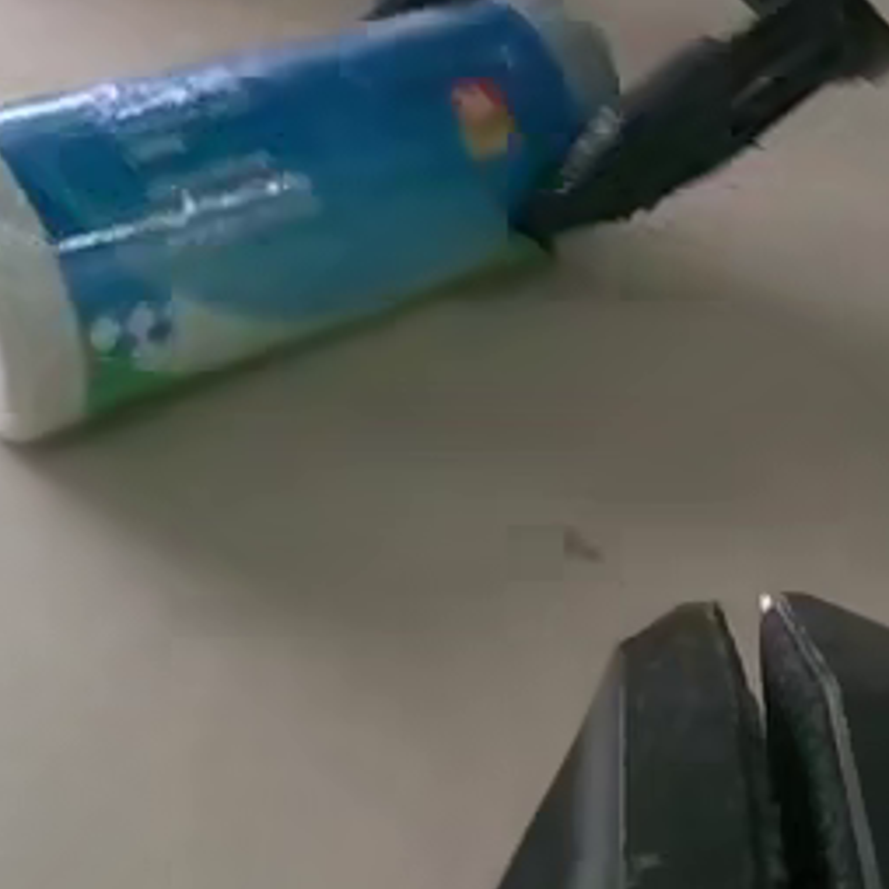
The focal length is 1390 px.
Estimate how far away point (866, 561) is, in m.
0.270
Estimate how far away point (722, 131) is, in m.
0.279
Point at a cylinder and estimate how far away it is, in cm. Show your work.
Location: (117, 239)
Edges: (231, 61), (292, 342)
Size in the image = √((292 - 231)² + (342 - 61)²) = 288 px
Physical size ≈ 5.3 cm
Depth = focal length × physical size / size in the image = 1390 × 5.3 / 288 = 25.6 cm
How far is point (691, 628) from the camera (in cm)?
8.5
